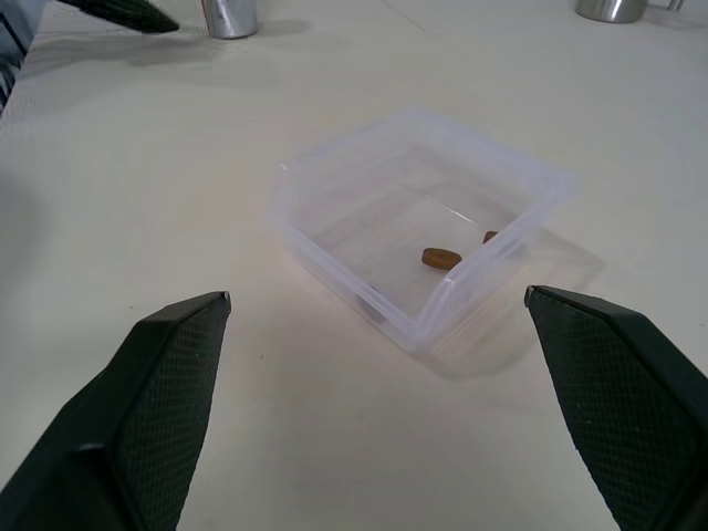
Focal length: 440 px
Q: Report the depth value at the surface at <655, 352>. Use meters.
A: 0.067 m
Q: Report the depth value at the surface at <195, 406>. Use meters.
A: 0.079 m
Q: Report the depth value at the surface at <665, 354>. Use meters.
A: 0.066 m
